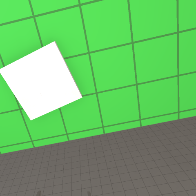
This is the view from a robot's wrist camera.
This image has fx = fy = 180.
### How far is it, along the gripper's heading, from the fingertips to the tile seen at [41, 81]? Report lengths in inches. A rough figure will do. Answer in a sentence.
Measured along the approach axis, the fingertips are short of the tile seen at [41, 81] by 5 in.

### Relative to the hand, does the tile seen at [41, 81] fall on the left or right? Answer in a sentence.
In this image, the tile seen at [41, 81] sits on the gripper's left.

